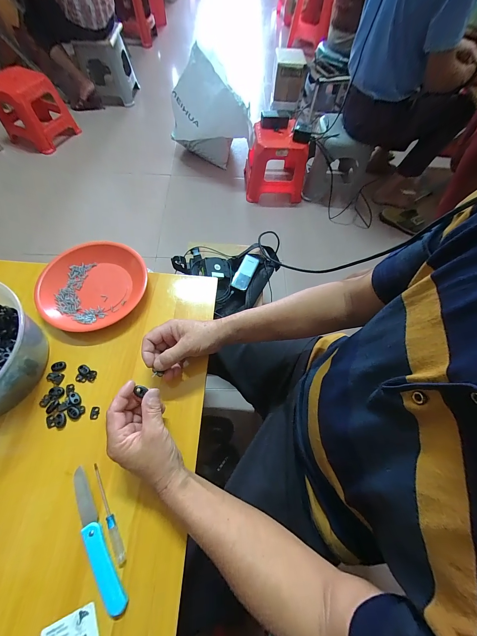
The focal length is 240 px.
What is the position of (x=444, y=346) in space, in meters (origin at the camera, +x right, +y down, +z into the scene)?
(0.176, 0.025, 0.210)

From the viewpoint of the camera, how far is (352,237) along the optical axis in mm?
1469

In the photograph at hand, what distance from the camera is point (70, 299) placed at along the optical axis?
18.29 inches

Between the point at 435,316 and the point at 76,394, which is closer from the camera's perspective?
the point at 435,316

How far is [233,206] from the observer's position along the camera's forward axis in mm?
1424

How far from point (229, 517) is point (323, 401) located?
0.626 feet

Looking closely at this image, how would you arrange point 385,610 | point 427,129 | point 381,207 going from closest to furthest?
point 385,610 → point 427,129 → point 381,207

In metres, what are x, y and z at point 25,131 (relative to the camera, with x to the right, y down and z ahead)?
(-1.188, -1.040, 1.367)

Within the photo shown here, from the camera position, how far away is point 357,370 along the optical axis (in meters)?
0.31

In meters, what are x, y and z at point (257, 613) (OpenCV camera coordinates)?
(0.020, 0.308, 0.255)

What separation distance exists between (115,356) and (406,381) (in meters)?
0.42

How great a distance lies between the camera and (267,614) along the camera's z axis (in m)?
0.25

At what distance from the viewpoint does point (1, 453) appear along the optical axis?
354mm

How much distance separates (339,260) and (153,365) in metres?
1.44

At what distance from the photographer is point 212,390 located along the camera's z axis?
90.5 centimetres

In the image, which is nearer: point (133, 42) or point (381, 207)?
point (381, 207)

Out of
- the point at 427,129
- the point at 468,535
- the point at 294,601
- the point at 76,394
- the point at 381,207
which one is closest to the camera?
the point at 468,535

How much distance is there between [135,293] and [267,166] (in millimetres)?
1375

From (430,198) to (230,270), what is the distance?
1.39m

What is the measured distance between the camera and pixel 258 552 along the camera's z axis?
27.7 centimetres

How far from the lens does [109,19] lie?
4.026ft

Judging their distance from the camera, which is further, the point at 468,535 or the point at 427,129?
the point at 427,129

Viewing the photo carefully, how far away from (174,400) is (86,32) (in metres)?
2.01
